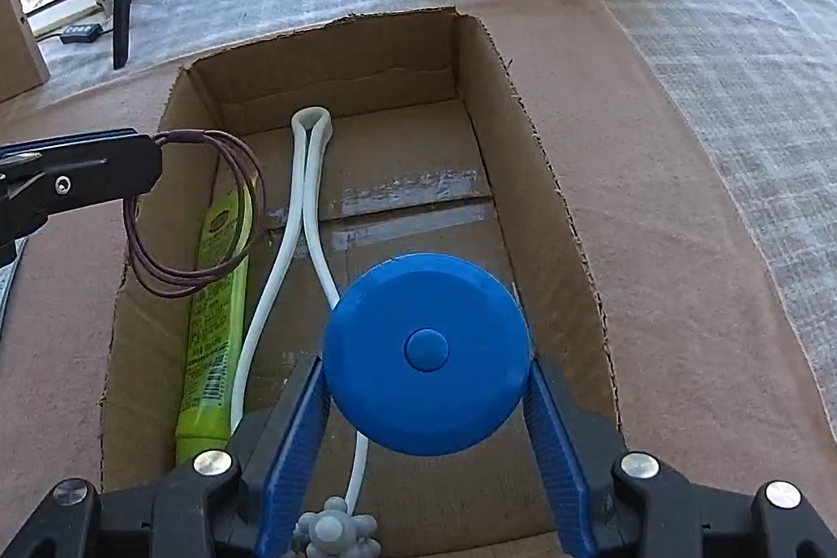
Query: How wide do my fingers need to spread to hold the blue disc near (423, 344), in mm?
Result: 49 millimetres
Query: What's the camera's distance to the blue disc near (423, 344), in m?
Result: 0.114 metres
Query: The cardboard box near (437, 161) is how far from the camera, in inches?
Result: 10.7 inches
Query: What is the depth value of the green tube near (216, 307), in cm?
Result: 20.5 centimetres
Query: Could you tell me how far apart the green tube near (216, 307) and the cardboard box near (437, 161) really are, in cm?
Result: 13.9 centimetres
